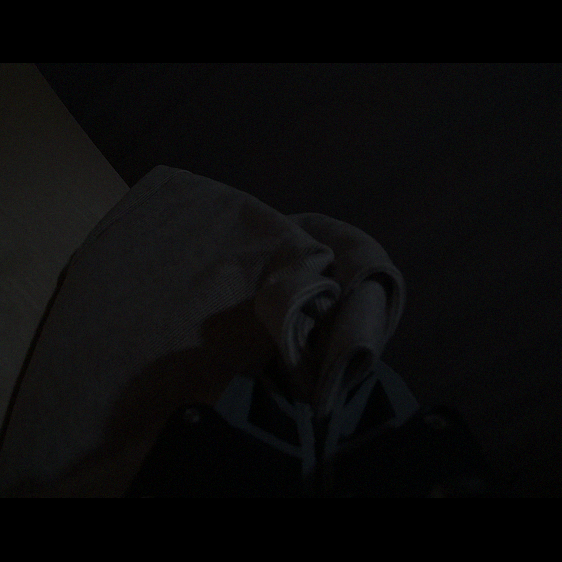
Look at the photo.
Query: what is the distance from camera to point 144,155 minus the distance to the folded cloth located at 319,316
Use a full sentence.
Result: Along the depth axis, point 144,155 lies beyond the folded cloth located at 319,316 by 76.8 cm.
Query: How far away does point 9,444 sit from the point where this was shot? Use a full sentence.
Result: From the viewpoint of this photo, point 9,444 is 16.0 cm away.
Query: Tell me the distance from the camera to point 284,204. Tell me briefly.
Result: Point 284,204 is at a depth of 86.6 cm.
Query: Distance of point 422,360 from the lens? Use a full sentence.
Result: From the look of it, point 422,360 is 99.0 cm from the camera.
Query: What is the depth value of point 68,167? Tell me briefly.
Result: The depth at point 68,167 is 28.9 cm.
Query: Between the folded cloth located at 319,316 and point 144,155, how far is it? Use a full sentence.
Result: Taking depth into account, point 144,155 and the folded cloth located at 319,316 are 90.8 cm apart.
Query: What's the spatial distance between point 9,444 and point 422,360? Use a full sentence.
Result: The direct distance between point 9,444 and point 422,360 works out to 100.1 cm.
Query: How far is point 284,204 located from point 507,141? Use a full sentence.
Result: In the real scene, point 284,204 and point 507,141 are separated by 53.9 cm, point to point.
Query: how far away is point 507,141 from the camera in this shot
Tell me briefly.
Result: The camera is separated from point 507,141 by 68.0 cm.
